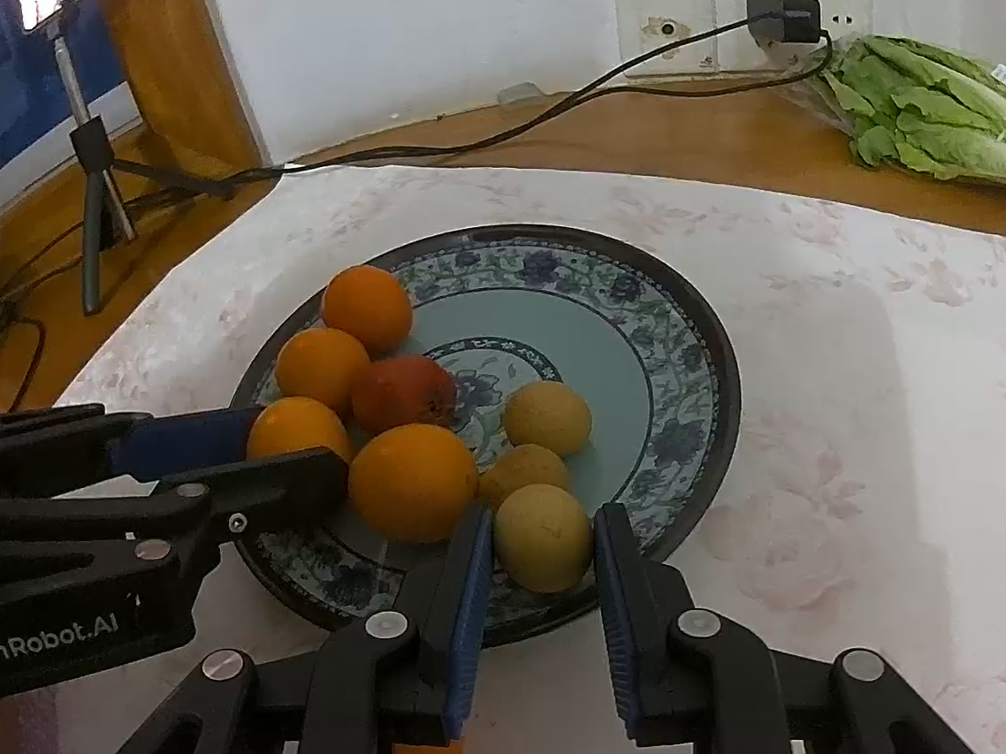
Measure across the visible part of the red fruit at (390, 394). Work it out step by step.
True size ≈ 3.2 cm
Edge pixels: (351, 398), (454, 388)
Size in pixels = √((454 - 351)² + (398 - 388)²) = 103 px
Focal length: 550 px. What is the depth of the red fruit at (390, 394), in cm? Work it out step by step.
Depth = focal length × true size / size in pixels = 550 × 3.2 / 103 = 17.1 cm
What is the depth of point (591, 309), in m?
0.207
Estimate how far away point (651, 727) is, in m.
0.065
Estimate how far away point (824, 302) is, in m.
0.202
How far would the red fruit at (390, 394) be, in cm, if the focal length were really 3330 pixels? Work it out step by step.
Depth = focal length × true size / size in pixels = 3330 × 3.2 / 103 = 103.5 cm
